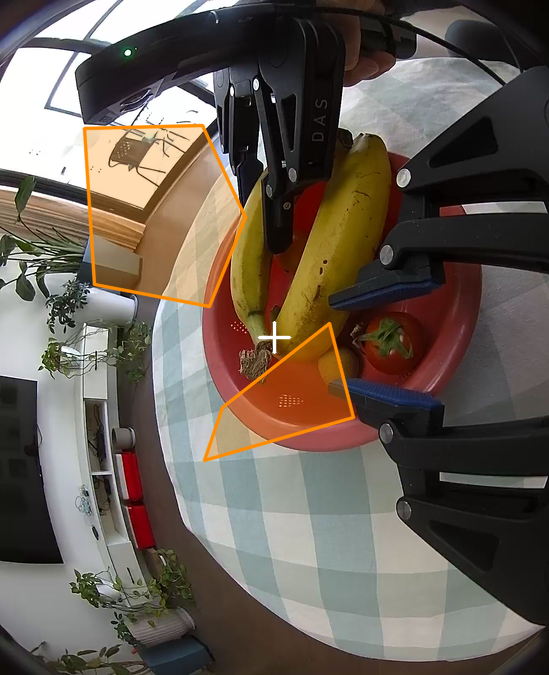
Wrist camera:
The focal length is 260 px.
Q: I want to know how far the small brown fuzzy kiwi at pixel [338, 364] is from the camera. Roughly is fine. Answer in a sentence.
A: The distance between the lens and the small brown fuzzy kiwi at pixel [338, 364] is 155 millimetres.
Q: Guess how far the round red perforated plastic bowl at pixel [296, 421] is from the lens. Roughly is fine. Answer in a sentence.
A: The camera sees the round red perforated plastic bowl at pixel [296, 421] at a depth of 141 millimetres.
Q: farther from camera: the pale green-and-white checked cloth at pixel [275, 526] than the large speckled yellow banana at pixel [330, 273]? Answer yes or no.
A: yes
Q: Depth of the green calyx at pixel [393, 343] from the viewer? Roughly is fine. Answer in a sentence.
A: Measured from the camera, the green calyx at pixel [393, 343] is 112 millimetres away.
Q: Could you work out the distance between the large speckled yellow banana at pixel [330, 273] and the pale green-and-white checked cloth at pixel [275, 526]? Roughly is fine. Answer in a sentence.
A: The distance of the large speckled yellow banana at pixel [330, 273] from the pale green-and-white checked cloth at pixel [275, 526] is about 214 millimetres.
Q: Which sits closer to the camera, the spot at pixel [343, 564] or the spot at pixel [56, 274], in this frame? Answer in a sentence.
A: The nearer to the camera, of the spot at pixel [343, 564] and the spot at pixel [56, 274], is the spot at pixel [343, 564].
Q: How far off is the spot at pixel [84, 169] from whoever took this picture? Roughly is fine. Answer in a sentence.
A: The estimated depth of the spot at pixel [84, 169] from the camera is 1729 millimetres.
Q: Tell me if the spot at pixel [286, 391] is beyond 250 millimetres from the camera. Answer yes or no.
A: no
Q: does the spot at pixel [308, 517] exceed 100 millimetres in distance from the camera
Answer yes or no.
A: yes
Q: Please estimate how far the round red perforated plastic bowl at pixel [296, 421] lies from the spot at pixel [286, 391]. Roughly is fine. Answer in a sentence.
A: From the round red perforated plastic bowl at pixel [296, 421] to the spot at pixel [286, 391] it is 40 millimetres.
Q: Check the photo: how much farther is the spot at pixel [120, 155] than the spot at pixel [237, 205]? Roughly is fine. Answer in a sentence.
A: Seen from the camera, the spot at pixel [120, 155] lies further off than the spot at pixel [237, 205] by about 1324 millimetres.
